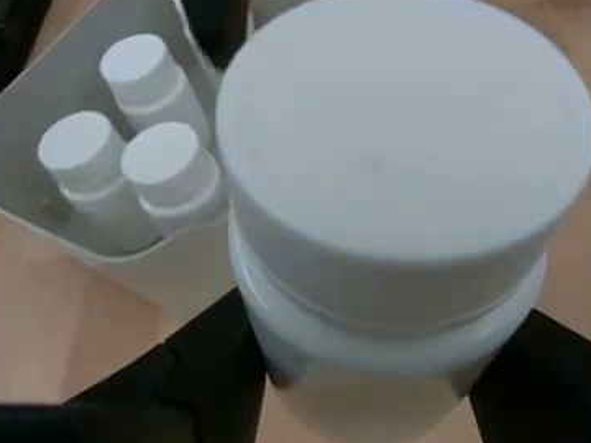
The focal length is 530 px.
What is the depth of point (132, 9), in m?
0.305
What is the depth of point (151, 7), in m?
0.314
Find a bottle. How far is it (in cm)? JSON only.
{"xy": [171, 171], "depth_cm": 22.2}
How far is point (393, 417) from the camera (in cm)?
7.9
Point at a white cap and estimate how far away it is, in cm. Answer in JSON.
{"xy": [81, 143], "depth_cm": 24.1}
